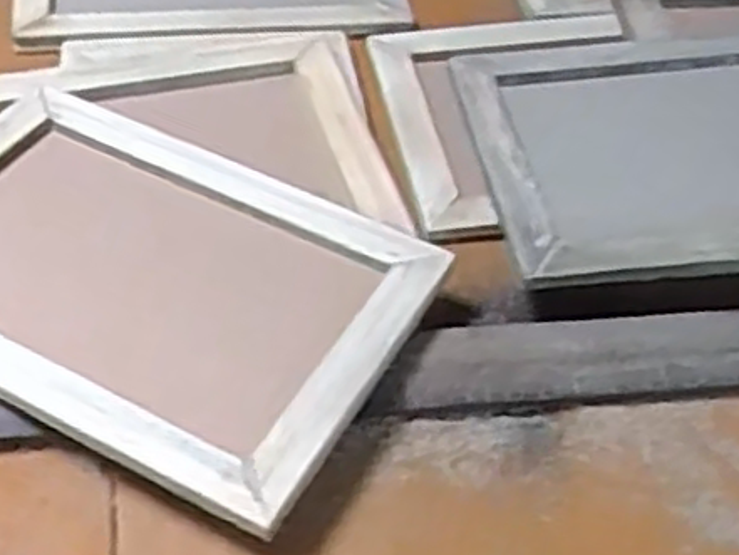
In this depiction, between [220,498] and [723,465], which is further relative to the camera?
[723,465]

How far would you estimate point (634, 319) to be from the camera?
61.3 centimetres

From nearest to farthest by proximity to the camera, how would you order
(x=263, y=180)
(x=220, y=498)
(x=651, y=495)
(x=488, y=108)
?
(x=220, y=498)
(x=651, y=495)
(x=263, y=180)
(x=488, y=108)

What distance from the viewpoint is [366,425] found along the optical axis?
0.560 meters

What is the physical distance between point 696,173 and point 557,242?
0.113 meters

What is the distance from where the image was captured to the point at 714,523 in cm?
54.6

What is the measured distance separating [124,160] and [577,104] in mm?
298

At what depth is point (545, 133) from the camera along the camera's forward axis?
68.4 cm

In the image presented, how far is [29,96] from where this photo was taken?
0.680 metres

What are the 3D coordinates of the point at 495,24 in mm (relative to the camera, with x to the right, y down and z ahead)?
(93, -187, 801)

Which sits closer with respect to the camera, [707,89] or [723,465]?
[723,465]

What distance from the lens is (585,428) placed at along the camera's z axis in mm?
576

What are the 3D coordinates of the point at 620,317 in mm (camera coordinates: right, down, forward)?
(142, 23, 614)

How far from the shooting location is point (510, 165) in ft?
2.162

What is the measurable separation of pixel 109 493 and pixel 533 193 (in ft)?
0.994

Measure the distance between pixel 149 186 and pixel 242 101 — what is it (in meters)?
0.104

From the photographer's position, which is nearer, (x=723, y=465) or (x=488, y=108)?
(x=723, y=465)

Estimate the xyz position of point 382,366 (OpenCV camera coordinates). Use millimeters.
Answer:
(7, 46, 558)

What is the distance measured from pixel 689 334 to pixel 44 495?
35.8cm

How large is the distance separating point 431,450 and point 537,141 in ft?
0.729

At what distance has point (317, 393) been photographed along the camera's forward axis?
0.531m

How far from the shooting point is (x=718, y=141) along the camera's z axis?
689 millimetres

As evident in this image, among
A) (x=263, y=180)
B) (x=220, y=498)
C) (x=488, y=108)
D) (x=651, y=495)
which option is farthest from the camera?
(x=488, y=108)
